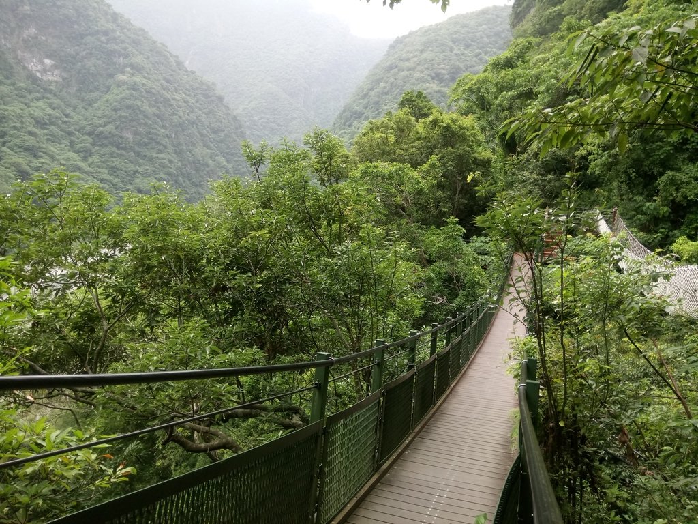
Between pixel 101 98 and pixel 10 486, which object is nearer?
pixel 10 486

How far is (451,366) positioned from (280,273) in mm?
3500

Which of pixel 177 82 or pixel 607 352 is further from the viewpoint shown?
pixel 177 82

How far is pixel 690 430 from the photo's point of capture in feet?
8.84

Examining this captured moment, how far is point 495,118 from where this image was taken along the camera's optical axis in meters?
29.1

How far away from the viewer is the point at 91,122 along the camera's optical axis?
48.5 meters

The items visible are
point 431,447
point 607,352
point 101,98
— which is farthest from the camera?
point 101,98

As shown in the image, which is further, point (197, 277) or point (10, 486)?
point (197, 277)

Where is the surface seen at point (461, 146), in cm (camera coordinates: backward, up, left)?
(-2333, 623, -604)

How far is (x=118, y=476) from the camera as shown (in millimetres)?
2842

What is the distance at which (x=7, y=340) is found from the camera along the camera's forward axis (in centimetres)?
451

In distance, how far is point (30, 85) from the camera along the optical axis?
163 feet

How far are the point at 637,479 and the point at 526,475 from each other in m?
2.37

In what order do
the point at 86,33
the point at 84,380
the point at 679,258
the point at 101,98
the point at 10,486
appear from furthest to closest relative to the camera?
the point at 86,33
the point at 101,98
the point at 679,258
the point at 10,486
the point at 84,380

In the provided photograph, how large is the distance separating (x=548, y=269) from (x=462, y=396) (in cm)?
257

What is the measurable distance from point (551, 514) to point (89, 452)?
2849 mm

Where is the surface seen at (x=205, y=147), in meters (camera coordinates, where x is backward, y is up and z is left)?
(-57.16, 15.08, 18.95)

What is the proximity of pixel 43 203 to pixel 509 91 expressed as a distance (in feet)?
88.4

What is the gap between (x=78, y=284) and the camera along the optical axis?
6.55m

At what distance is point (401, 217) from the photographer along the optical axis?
2286 cm

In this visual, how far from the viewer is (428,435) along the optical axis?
5.56 metres

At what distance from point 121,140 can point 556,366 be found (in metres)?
50.9

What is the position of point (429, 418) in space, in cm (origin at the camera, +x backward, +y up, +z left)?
(-612, -221, -113)
